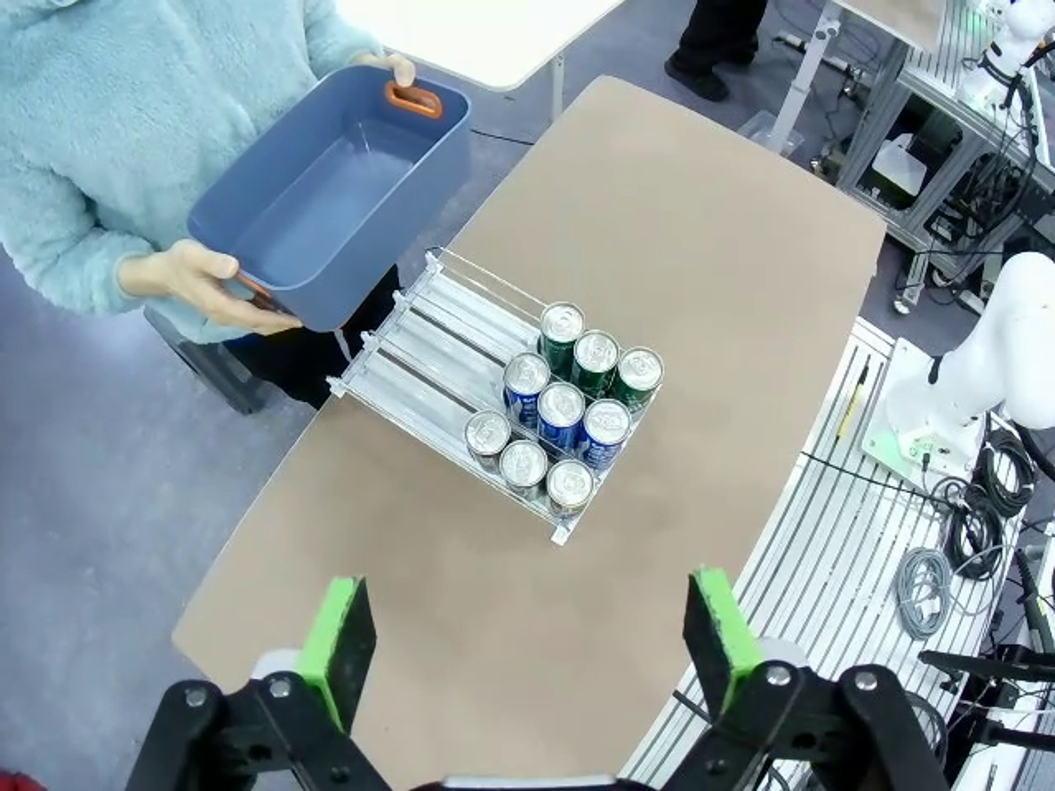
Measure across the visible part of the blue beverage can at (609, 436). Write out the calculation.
Physical size ≈ 4.8 cm
Opposite edges: (582, 427), (624, 441)
Size in pixels = sqrt((624 - 582)^2 + (441 - 427)^2) = 44 px
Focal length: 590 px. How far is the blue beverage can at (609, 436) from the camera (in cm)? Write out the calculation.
Depth = focal length * physical size / size in pixels = 590 * 4.8 / 44 = 64.4 cm
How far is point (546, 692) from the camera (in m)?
0.670
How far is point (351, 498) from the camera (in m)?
0.750
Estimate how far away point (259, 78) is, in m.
0.539
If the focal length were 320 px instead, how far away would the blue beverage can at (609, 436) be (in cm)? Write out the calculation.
Depth = focal length * physical size / size in pixels = 320 * 4.8 / 44 = 34.9 cm
